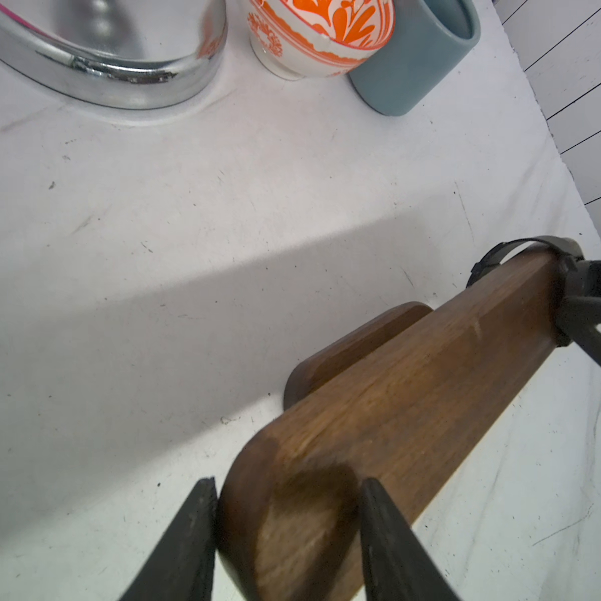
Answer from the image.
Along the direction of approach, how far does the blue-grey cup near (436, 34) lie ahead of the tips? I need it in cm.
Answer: Something like 21.6 cm.
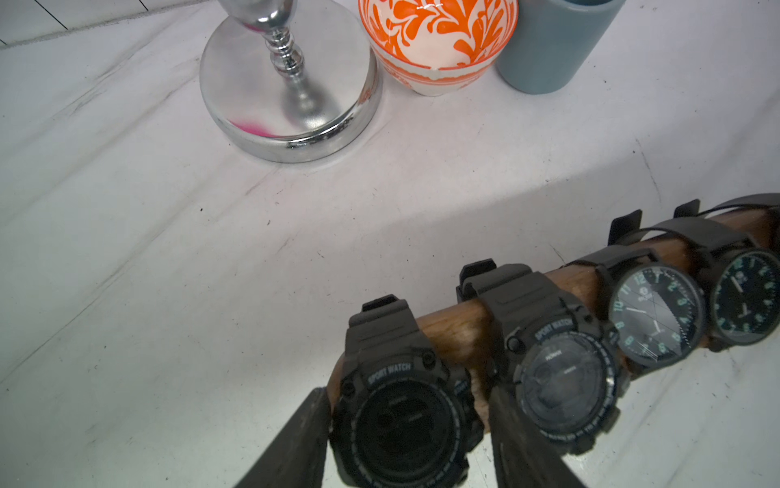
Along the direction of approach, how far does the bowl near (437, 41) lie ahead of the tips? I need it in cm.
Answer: Something like 22.1 cm.
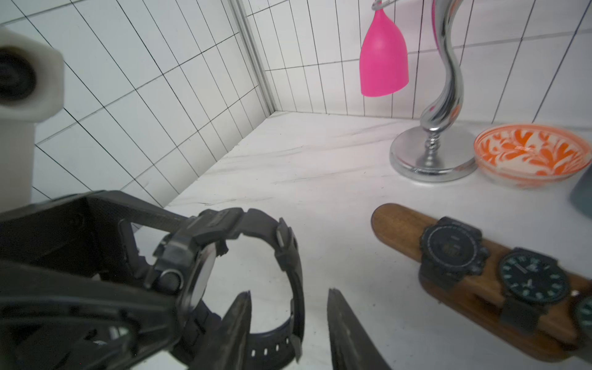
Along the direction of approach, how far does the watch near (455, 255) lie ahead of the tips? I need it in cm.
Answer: Something like 9.1 cm.
